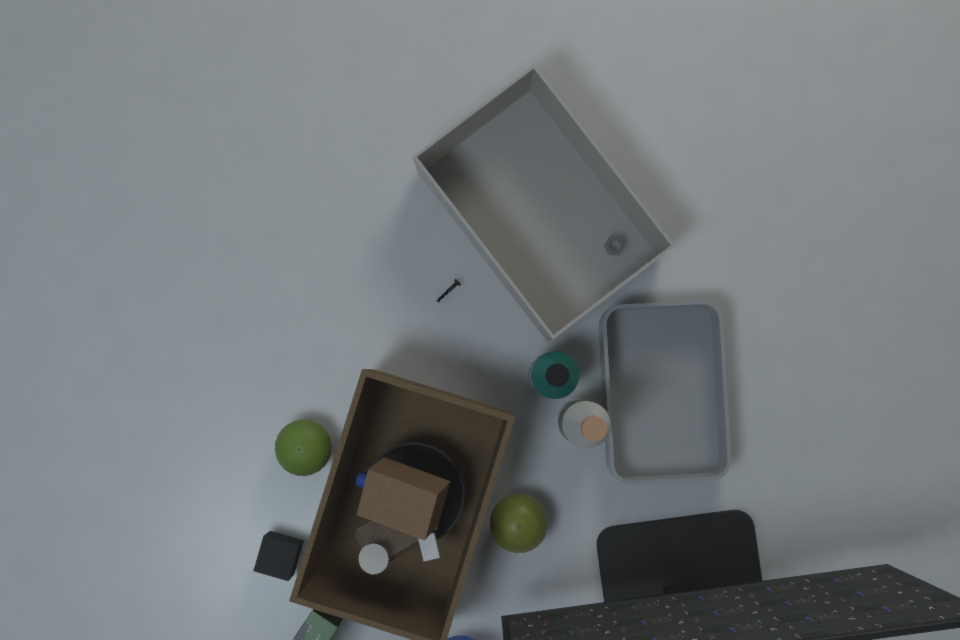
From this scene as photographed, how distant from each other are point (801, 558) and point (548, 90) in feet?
2.394

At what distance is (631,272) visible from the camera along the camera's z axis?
1.586m

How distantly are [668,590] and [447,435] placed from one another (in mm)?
365

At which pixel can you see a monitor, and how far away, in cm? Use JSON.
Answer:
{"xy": [736, 609], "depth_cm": 132.9}

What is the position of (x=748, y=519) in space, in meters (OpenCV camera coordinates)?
(0.370, 0.275, 1.563)

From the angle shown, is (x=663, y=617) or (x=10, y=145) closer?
(x=663, y=617)

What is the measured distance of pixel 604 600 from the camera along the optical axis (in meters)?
1.559

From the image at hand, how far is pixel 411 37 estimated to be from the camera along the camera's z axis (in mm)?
1604

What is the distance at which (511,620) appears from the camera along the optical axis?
1429 millimetres

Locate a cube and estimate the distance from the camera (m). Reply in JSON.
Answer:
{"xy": [278, 555], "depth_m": 1.521}

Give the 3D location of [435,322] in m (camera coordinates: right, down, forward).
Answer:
(-0.062, 0.004, 1.585)

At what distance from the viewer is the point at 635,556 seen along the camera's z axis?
156.0 centimetres

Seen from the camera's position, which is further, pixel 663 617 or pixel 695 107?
pixel 695 107

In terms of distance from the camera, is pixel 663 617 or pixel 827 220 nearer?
pixel 663 617

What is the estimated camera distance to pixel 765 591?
1.402 meters

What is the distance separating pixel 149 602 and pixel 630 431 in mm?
706

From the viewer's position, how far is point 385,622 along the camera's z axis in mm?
1410

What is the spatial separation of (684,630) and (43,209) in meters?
1.032

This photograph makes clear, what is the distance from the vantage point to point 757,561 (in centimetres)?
156.0
